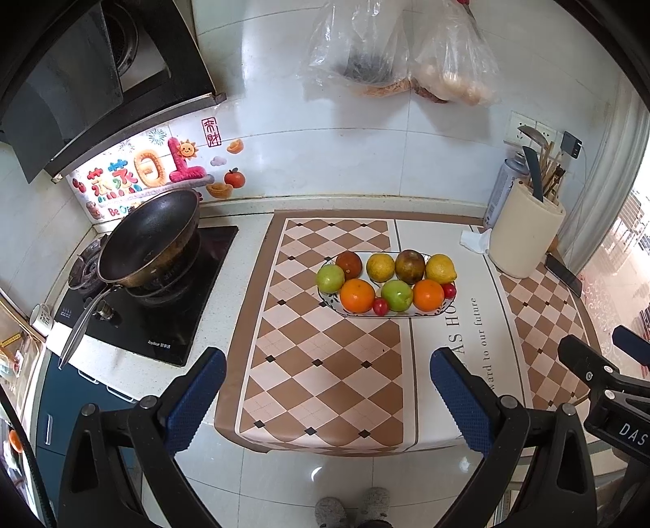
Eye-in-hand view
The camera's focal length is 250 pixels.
If the picture were gradually cropped from its left side, which of the yellow citrus or the black wok would survive longer?

the yellow citrus

If the image's left-right axis were reversed, which side of the lemon would the black wok be on: left or right?

right

With pixel columns counted from the left edge, is the centre column minus the lemon's column negative or positive?

negative

